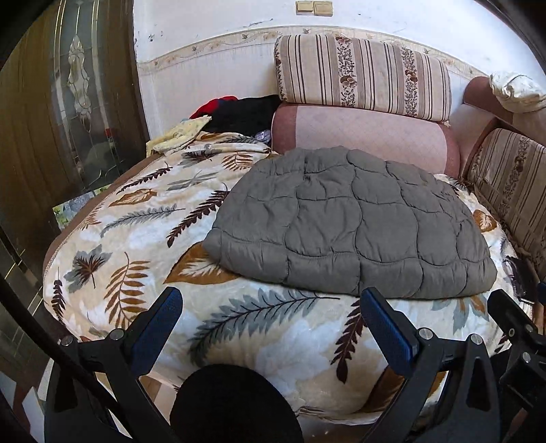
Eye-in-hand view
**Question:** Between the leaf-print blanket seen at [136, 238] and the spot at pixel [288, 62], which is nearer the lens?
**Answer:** The leaf-print blanket seen at [136, 238]

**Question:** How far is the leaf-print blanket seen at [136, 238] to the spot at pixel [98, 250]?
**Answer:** 0.114 m

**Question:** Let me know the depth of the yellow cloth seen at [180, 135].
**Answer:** 0.848 m

